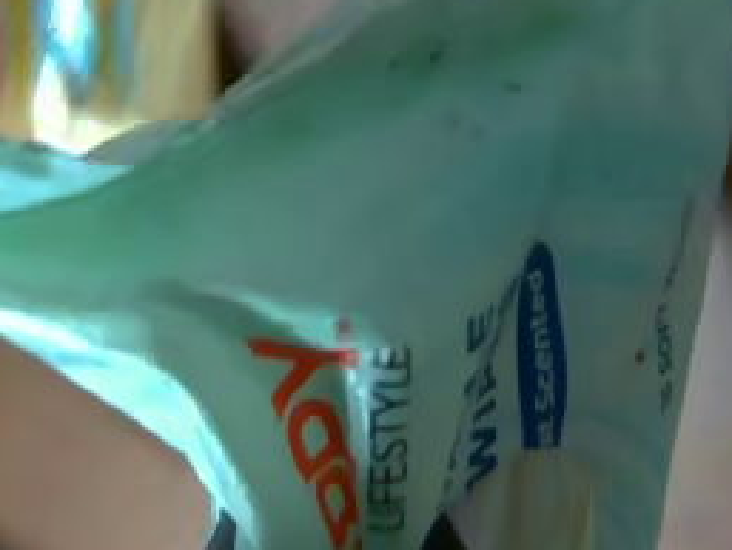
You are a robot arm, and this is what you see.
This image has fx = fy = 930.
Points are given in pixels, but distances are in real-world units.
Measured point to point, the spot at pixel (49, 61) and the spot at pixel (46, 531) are 222 millimetres apart.
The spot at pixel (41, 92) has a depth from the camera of 160 millimetres.
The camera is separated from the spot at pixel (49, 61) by 158 millimetres.
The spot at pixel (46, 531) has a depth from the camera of 328 millimetres.
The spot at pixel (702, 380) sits 175 millimetres from the camera.
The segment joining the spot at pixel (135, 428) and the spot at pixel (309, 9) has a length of 148 millimetres.
